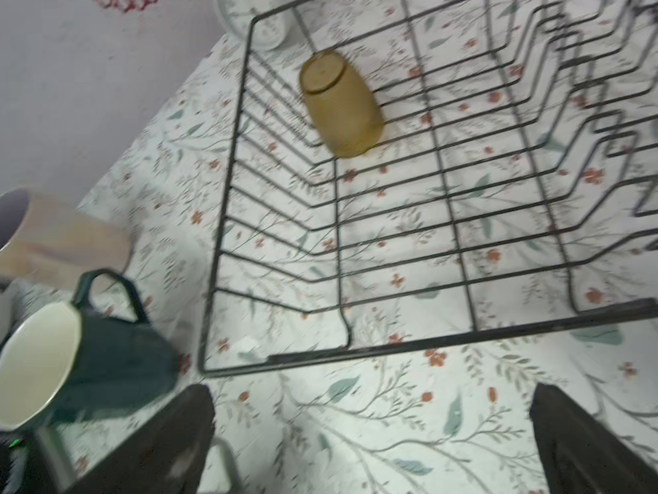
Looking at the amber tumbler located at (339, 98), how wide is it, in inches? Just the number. 2.5
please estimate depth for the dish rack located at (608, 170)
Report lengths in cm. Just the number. 29.3
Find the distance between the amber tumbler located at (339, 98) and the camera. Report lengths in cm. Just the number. 30.9
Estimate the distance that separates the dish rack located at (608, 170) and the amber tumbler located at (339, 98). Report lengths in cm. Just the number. 24.7
